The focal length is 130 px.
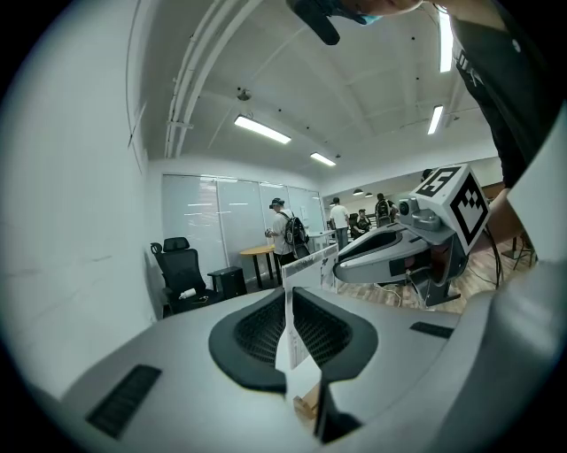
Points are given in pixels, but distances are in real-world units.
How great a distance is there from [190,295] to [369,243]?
1.814m

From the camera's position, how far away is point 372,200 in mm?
5287

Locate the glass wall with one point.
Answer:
(213, 221)

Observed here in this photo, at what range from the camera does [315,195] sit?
4904 millimetres

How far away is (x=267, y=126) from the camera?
1.859 metres

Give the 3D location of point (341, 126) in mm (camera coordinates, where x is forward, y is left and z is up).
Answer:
(2982, -1530, 2776)

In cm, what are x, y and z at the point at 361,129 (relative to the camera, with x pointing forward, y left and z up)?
(308.4, -220.2, 286.4)

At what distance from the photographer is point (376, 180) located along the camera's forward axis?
4.019m

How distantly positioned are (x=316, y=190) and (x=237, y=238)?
3.634 metres

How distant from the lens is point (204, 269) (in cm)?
210.9

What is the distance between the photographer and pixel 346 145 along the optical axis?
3.895 metres

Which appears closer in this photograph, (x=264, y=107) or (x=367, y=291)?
(x=367, y=291)

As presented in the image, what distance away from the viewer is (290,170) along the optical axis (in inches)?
157.85

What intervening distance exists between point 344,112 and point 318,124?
70.6 centimetres

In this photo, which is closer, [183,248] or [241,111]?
[183,248]

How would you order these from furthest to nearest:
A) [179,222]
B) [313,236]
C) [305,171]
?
[305,171] > [313,236] > [179,222]

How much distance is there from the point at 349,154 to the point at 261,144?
326.2 cm

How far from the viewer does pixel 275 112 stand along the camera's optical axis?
2.335 m

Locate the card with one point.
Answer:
(291, 346)
